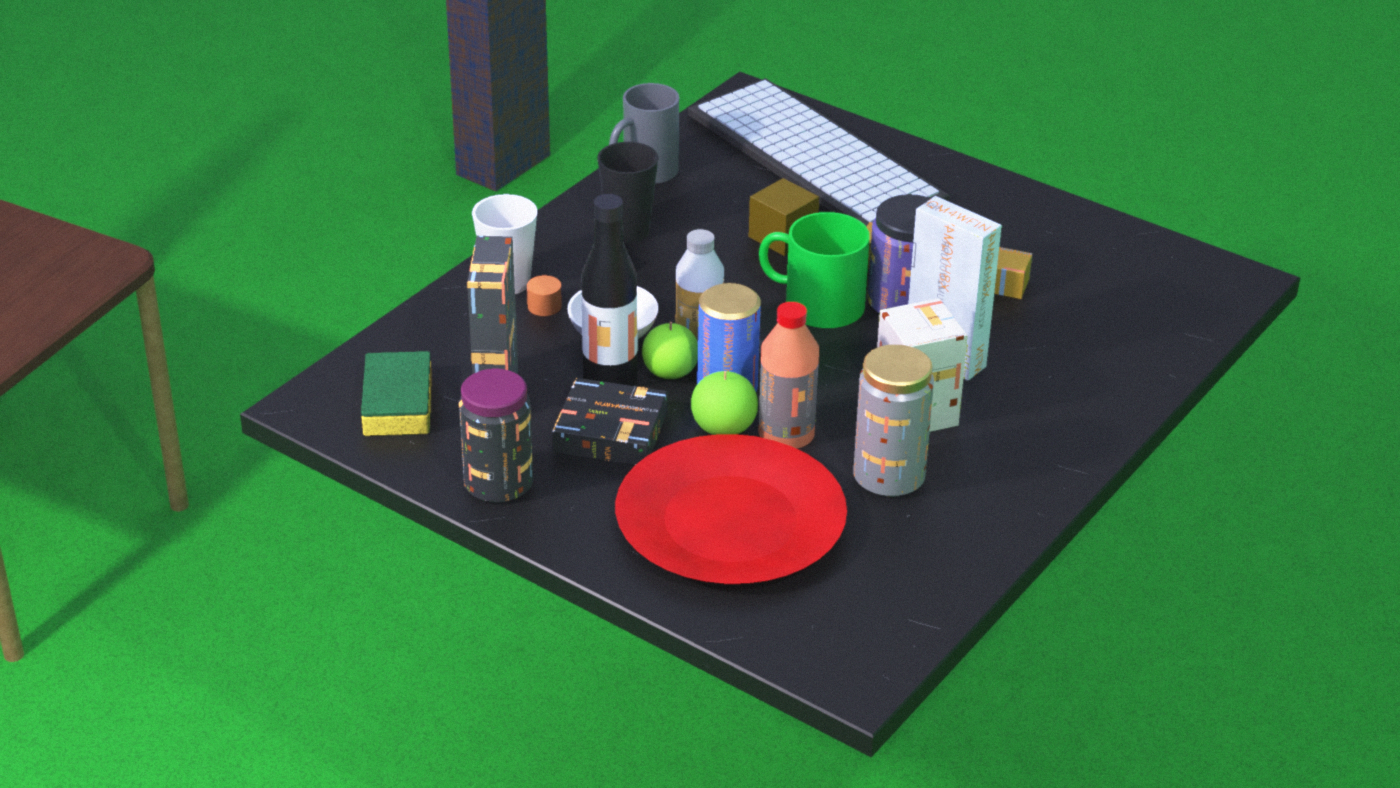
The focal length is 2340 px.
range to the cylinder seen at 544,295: 2.67 m
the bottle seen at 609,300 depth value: 2.49 m
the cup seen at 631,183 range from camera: 2.75 m
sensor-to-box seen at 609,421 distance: 2.48 m
